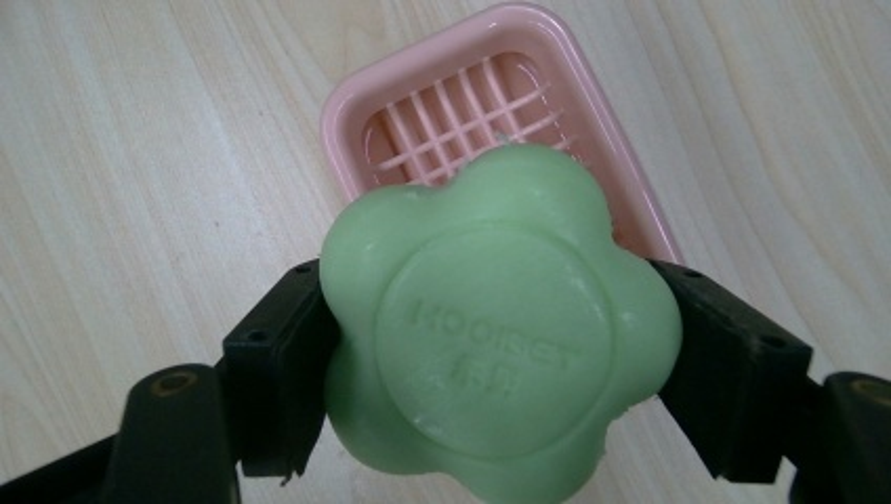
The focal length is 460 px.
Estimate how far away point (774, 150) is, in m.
0.165
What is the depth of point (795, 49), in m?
0.165
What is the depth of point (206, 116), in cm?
17.6
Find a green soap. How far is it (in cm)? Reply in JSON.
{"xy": [509, 320], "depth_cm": 6.7}
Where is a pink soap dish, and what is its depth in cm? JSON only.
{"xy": [490, 87], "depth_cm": 15.4}
